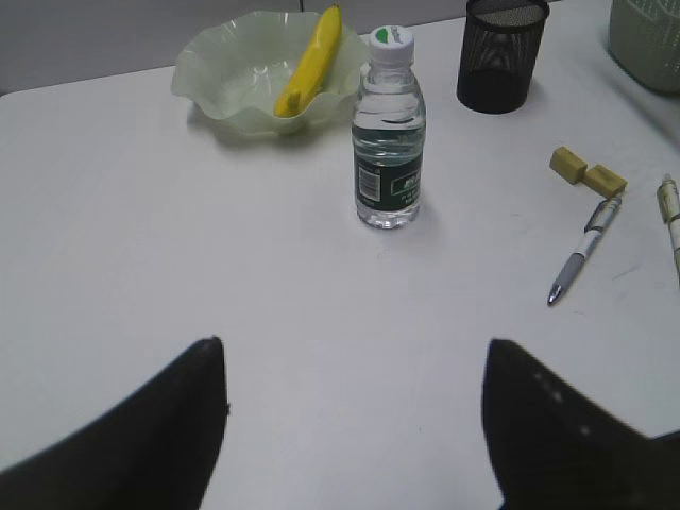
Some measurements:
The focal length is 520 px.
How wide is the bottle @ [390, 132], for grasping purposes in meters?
Approx. 0.056m.
